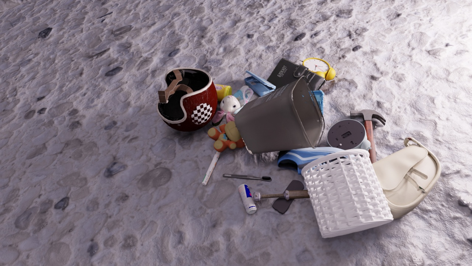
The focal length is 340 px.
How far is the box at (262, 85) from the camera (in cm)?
131.5
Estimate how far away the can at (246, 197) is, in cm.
105.9
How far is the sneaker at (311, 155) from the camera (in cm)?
106.6
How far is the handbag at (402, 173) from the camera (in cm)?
95.9
